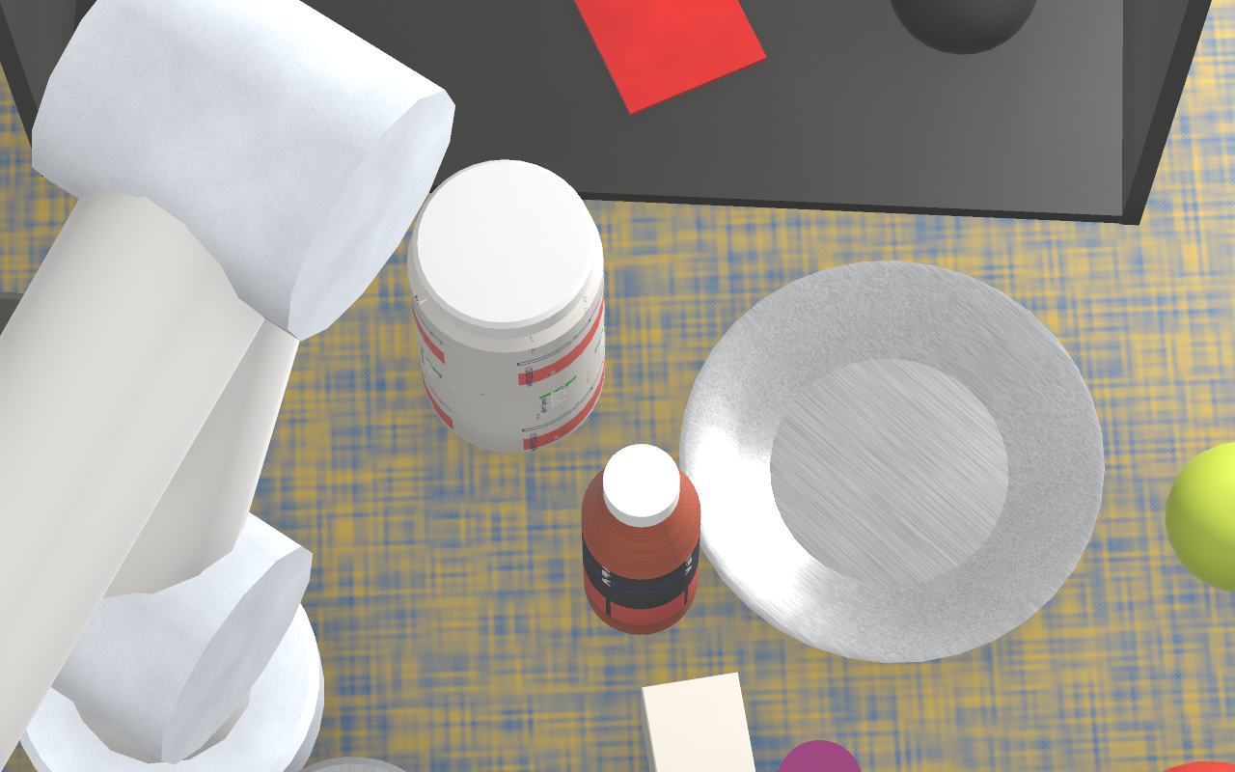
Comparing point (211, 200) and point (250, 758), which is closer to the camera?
point (211, 200)

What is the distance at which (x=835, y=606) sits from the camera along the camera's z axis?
162.7 centimetres

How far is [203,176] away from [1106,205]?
552mm

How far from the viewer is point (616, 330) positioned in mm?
1681

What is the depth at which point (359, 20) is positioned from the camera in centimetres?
172.3

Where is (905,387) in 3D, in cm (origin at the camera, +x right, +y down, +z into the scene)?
(12.3, 0.1, 166.8)

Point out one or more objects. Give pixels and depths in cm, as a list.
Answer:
- bottle [641,541]: 153.6 cm

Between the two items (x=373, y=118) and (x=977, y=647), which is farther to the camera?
(x=977, y=647)

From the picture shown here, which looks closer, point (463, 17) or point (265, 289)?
point (265, 289)

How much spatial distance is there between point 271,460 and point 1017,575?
320mm

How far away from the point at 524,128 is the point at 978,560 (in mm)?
275

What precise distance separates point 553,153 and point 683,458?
6.12 inches

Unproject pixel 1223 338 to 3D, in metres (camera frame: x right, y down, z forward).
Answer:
(0.261, -0.021, 1.679)

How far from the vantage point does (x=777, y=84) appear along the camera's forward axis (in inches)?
67.38

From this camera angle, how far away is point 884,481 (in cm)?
165.3

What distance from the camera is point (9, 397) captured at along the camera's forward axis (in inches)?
50.59

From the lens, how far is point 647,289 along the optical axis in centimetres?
168.8

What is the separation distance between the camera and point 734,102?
1708mm
